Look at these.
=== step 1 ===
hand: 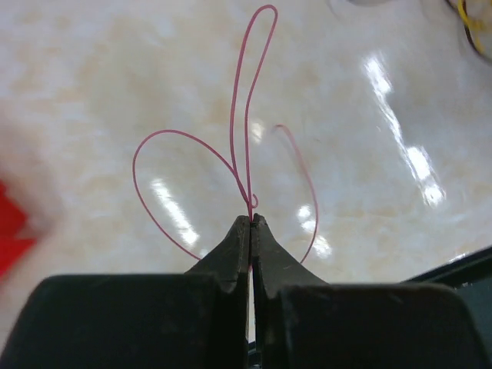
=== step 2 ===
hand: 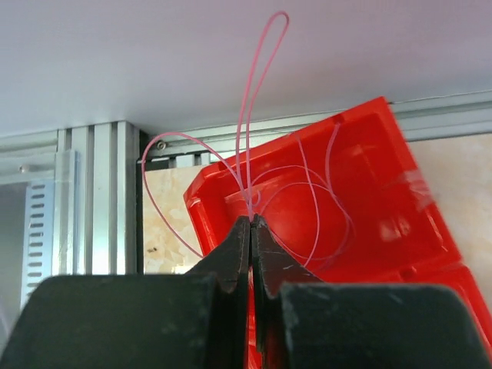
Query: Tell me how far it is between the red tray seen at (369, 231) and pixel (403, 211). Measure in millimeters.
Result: 42
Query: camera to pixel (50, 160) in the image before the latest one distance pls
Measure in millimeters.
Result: 237
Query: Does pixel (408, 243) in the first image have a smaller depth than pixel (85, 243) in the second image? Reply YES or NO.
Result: YES
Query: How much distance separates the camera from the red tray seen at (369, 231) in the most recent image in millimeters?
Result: 263
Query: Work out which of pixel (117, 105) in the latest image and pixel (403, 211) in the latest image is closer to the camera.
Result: pixel (403, 211) in the latest image
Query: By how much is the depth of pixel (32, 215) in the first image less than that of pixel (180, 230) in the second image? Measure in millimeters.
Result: 58
